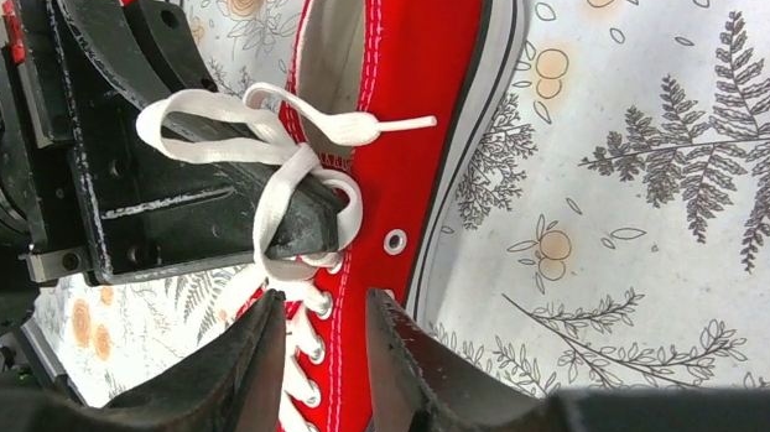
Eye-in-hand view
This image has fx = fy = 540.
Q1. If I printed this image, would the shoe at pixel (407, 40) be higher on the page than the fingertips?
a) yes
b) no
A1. a

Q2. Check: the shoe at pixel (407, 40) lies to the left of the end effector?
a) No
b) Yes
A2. a

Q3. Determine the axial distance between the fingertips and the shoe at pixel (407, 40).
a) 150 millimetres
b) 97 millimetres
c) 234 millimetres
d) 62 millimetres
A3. d

